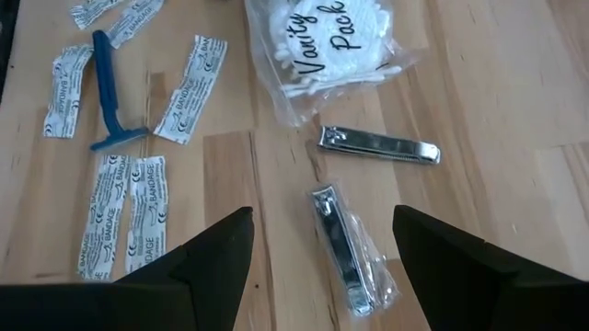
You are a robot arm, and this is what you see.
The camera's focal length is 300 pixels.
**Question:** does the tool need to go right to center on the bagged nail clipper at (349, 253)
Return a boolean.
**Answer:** True

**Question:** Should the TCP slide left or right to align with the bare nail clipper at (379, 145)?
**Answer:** Pretty sure it's right.

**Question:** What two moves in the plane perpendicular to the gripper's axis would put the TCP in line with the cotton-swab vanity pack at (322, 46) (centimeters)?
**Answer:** Move 0.3 cm right and 6.0 cm up.

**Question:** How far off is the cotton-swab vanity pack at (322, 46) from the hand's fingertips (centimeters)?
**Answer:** Looks like 12.7 cm.

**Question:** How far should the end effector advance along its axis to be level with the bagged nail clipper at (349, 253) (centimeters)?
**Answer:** Estimated 5.3 cm.

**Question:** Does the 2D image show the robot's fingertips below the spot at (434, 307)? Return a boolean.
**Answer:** False.

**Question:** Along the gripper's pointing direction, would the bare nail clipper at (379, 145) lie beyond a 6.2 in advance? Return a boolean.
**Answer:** False

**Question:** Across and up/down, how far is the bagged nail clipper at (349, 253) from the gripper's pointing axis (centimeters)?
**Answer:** Go 1.8 cm right and 5.7 cm down.

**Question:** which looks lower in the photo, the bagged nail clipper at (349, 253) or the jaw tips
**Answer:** In the photo, the bagged nail clipper at (349, 253) appears lower than the jaw tips.

